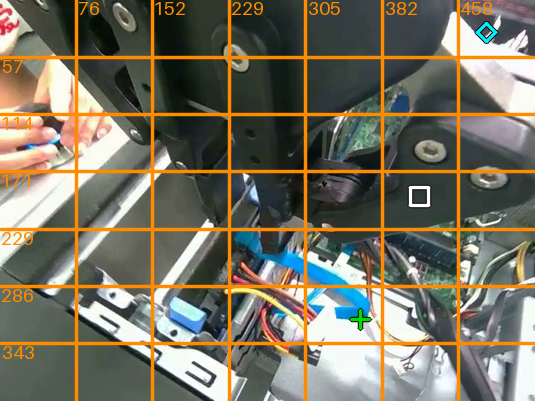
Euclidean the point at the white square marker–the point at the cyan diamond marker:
13 inches
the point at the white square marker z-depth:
3 inches
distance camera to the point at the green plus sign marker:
7 inches
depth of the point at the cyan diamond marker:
12 inches
